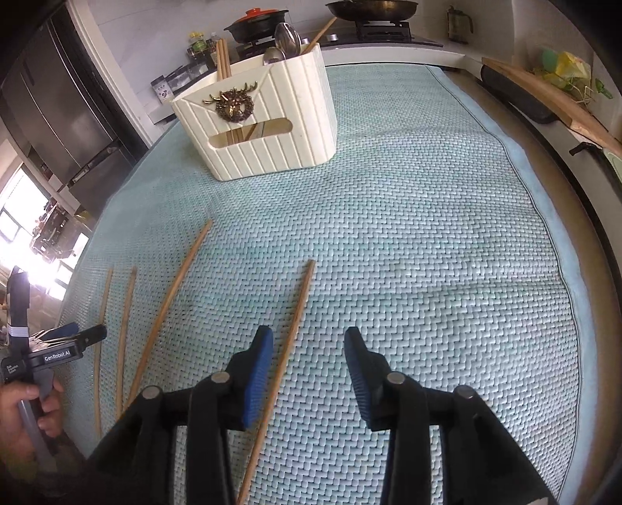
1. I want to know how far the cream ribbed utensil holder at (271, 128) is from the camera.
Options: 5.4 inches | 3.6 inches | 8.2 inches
8.2 inches
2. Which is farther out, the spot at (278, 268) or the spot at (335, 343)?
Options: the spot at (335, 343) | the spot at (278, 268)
the spot at (278, 268)
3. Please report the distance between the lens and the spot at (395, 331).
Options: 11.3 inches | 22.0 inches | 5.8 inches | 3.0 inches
5.8 inches
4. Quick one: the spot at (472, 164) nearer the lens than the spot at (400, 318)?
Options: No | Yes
No
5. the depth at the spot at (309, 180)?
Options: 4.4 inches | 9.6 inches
9.6 inches
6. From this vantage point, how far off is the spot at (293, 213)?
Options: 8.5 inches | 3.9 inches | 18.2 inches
8.5 inches
